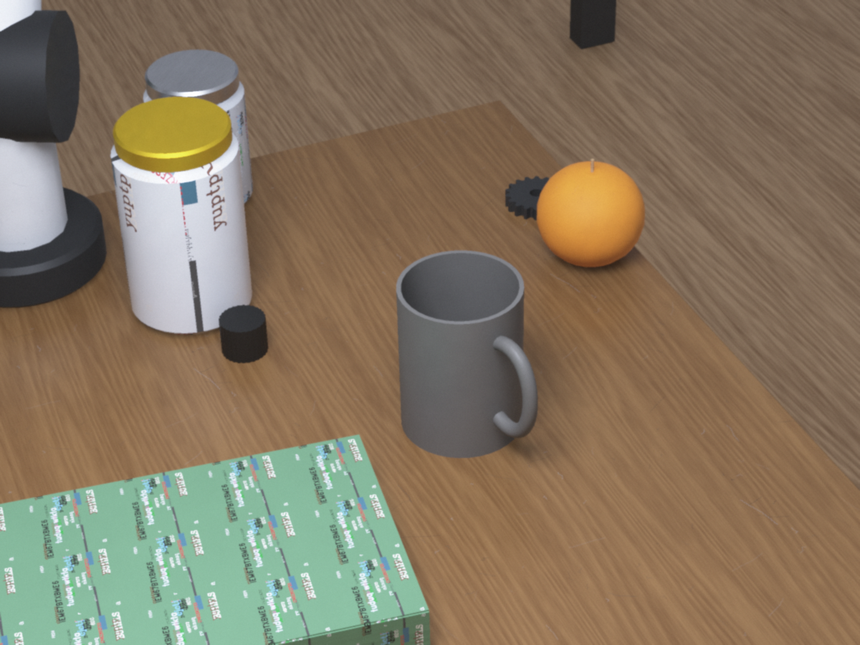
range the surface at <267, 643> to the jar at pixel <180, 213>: 35 cm
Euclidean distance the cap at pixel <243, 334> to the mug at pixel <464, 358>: 19 cm
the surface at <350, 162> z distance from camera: 158 cm
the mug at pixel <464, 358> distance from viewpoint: 123 cm
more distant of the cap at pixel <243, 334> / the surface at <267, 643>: the cap at pixel <243, 334>
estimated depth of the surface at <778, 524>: 122 cm
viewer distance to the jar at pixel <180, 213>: 133 cm
